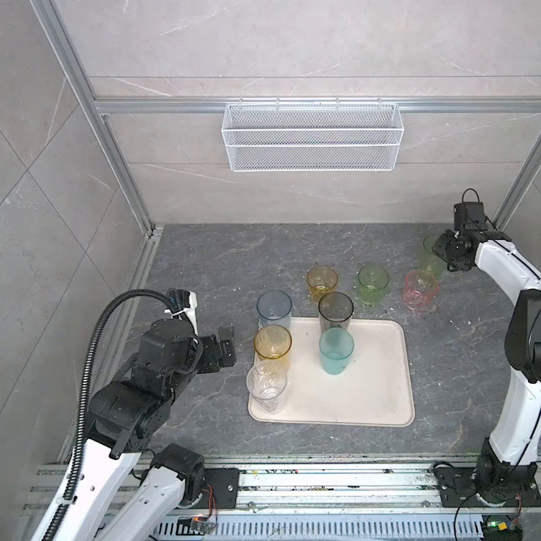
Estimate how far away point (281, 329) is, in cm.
83.3
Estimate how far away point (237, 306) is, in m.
1.037
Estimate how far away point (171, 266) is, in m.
1.129
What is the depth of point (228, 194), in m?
1.168
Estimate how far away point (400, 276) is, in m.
1.108
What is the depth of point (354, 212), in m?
1.244
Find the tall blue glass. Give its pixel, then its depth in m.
(275, 302), 0.874 m
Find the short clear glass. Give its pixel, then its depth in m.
(265, 388), 0.879 m
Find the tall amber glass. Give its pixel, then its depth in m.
(276, 340), 0.864 m
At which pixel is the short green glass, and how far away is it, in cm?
(372, 282), 104.6 cm
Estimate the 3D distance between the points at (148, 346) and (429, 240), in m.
0.778
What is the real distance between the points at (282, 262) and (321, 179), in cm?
28.2
